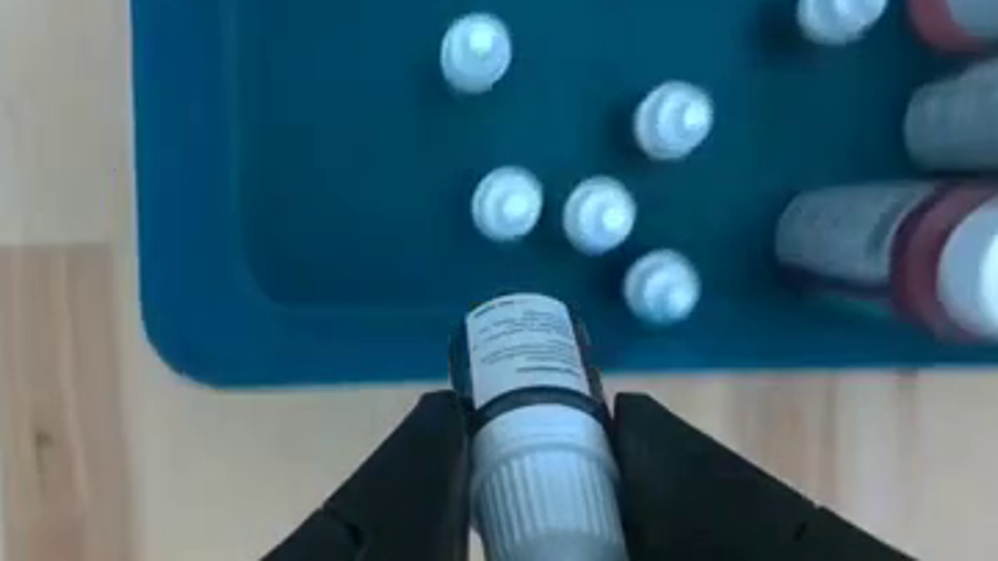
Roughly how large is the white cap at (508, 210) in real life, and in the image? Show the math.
Physical size ≈ 1.9 cm
Opposite edges: (508, 167), (508, 239)
Size in pixels = 239 - 167 = 72 px
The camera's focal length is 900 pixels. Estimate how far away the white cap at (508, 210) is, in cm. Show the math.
Depth = focal length · physical size / size in pixels = 900 · 1.9 / 72 = 23.8 cm
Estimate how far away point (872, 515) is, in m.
0.284
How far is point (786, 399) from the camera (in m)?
0.279
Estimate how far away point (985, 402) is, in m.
0.282
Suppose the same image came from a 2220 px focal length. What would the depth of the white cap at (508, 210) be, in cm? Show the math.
Depth = focal length · physical size / size in pixels = 2220 · 1.9 / 72 = 58.6 cm
